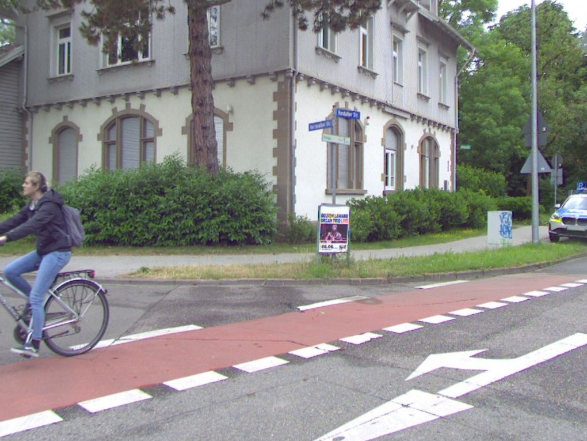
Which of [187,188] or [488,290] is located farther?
[187,188]

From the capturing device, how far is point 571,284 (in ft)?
33.1

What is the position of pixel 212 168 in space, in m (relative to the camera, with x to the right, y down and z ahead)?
(-2.11, -1.30, 14.69)

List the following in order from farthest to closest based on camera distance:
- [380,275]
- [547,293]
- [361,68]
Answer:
1. [361,68]
2. [380,275]
3. [547,293]

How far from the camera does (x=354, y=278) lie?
1040 cm

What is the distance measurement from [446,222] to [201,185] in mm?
10812

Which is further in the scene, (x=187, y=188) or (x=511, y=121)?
(x=511, y=121)

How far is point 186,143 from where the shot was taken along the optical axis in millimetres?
18205

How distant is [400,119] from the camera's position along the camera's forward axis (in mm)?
23673

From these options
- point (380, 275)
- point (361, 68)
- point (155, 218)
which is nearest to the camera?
point (380, 275)

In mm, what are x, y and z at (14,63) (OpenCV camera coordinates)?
(-11572, -6256, 22589)

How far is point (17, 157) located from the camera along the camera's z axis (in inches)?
901

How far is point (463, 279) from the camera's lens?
34.8 feet

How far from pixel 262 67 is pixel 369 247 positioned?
19.2 feet

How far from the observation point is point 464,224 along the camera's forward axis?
23.3 m

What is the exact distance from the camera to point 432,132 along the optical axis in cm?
2699

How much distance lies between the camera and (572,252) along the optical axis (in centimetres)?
1550

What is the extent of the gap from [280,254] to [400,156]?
39.8ft

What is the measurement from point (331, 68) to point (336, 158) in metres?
2.79

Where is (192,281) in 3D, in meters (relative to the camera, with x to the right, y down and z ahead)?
(-1.75, 1.00, 9.82)

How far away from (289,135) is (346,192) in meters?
4.04

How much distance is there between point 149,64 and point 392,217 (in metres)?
9.31

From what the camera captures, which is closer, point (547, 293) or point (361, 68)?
point (547, 293)
